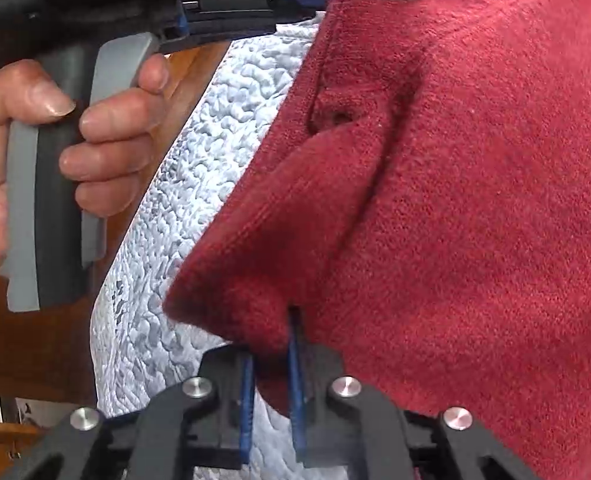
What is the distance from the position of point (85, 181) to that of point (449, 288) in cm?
12.8

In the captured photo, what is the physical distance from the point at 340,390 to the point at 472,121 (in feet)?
0.310

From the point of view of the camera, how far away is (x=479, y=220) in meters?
0.108

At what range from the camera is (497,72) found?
0.105 metres

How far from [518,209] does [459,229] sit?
0.022 meters

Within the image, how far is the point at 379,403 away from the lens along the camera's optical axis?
72 mm

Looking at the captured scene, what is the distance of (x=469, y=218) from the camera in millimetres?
109

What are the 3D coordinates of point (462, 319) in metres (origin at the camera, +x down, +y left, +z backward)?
(0.025, -0.053, -0.106)

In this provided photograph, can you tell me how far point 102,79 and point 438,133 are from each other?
11.4 centimetres

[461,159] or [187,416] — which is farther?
[461,159]

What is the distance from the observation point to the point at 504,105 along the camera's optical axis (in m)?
0.105

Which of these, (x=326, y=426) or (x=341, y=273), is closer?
(x=326, y=426)

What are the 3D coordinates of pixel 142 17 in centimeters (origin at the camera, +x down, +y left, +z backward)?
(-7.3, 4.9, -9.6)

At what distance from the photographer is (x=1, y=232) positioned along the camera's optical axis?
0.102 meters

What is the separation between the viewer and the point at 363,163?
0.122 meters

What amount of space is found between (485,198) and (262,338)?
83mm

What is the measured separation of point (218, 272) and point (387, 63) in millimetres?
99

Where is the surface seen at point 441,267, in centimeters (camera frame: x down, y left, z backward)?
(0.9, -4.7, -11.1)

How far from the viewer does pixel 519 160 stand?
10.4 cm

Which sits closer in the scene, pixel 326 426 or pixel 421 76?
pixel 326 426

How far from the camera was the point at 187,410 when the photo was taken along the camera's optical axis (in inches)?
2.74
